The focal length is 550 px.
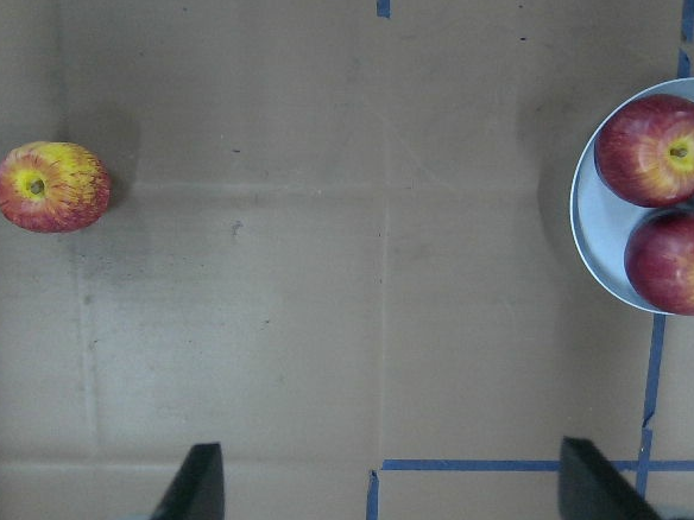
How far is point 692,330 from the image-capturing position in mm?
455

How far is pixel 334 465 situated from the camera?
0.476 meters

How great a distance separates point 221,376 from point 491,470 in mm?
246

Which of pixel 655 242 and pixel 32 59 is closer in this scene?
pixel 655 242

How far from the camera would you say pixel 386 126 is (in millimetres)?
427

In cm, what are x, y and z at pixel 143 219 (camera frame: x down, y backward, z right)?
(-3.3, -44.1, -16.3)

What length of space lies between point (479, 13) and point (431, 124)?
0.089m

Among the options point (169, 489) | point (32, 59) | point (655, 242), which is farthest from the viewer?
point (32, 59)

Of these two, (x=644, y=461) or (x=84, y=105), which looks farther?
(x=644, y=461)

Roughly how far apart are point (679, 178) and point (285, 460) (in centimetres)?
37.3

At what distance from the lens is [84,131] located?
0.429 m

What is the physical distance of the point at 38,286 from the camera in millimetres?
450

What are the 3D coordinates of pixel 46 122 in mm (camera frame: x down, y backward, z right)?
(-107, -428, -234)

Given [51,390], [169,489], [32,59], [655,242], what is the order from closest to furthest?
[169,489] → [655,242] → [32,59] → [51,390]

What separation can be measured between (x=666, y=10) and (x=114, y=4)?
0.419 m

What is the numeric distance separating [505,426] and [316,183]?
0.261 metres

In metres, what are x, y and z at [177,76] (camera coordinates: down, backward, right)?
(-0.141, -0.421, -0.130)

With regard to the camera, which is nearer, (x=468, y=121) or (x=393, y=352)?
(x=468, y=121)

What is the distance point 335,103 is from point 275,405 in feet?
0.831

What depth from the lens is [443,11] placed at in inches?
16.23

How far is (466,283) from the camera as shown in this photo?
448 millimetres

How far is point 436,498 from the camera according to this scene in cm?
48.1

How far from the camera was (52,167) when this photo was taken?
37.8cm
